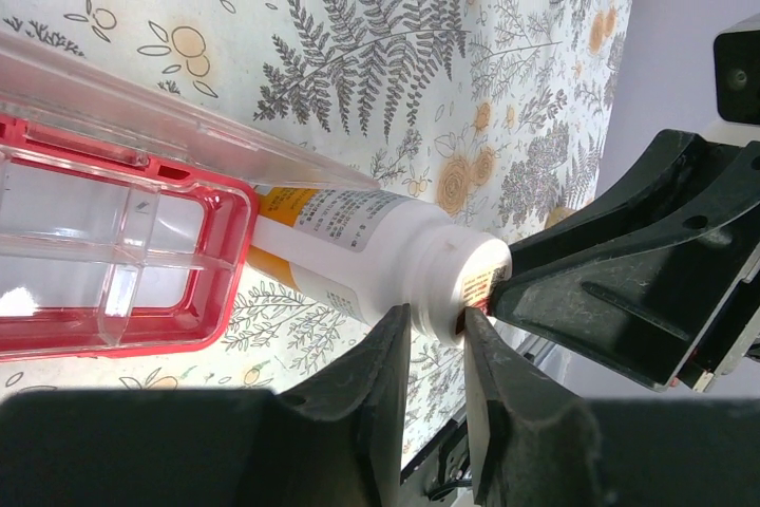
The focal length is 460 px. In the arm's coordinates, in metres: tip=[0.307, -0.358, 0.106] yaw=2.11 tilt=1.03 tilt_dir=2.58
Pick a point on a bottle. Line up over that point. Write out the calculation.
Bottle: at (368, 250)
Going straight down, the gripper lands at: (434, 315)
Error right in the picture ≈ -0.007 m
Error up in the picture ≈ 0.022 m
Picture right, in the arm's axes = (cos(yaw), sin(yaw)) = (cos(2.11), sin(2.11)) = (-0.513, 0.858)
Picture up, in the arm's axes = (-sin(yaw), cos(yaw)) = (-0.858, -0.513)
Move = error right × picture right + error up × picture up = -0.007 × (-0.513, 0.858) + 0.022 × (-0.858, -0.513) = (-0.015, -0.017) m
Goal = tip + move = (0.307, -0.358) + (-0.015, -0.017) = (0.292, -0.375) m
Length of the move = √((-0.015)² + (-0.017)²) = 0.023 m
Already lined up (within 0.02 m)? 0.023 ≥ 0.02, so no
